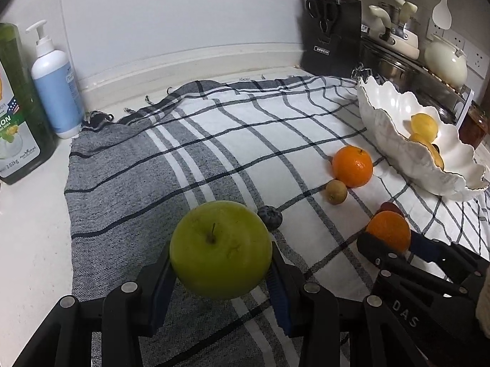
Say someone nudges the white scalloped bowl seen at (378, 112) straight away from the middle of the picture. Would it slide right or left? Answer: Right.
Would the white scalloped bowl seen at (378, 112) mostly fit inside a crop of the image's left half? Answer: No.
